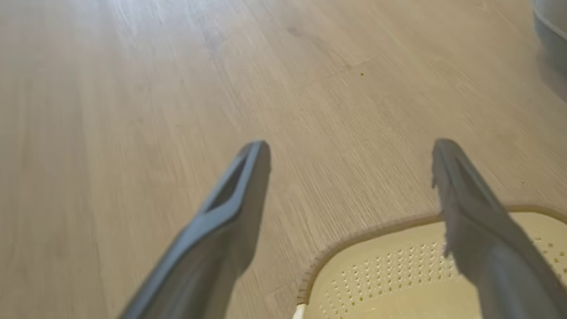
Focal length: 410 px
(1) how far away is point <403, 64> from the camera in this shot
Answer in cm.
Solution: 75 centimeters.
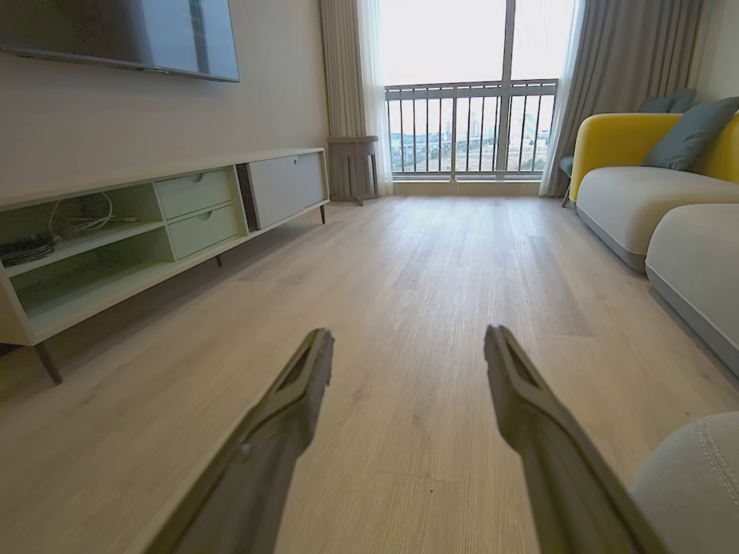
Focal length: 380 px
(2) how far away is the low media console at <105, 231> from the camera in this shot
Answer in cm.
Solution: 134 centimeters.
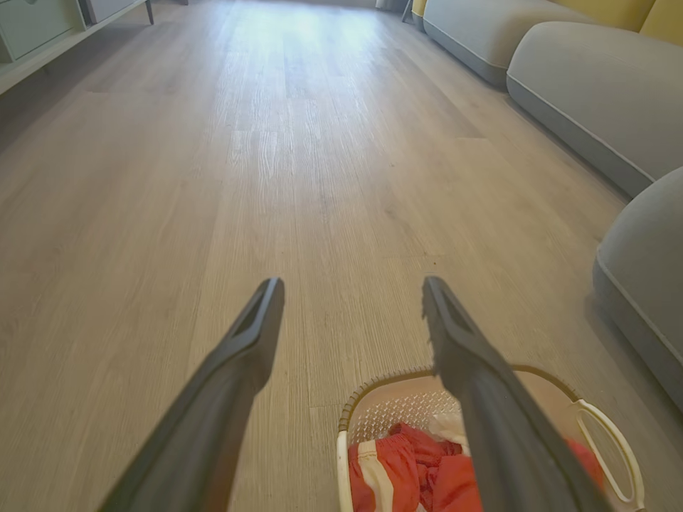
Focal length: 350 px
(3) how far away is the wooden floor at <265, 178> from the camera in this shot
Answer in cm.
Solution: 99 centimeters.
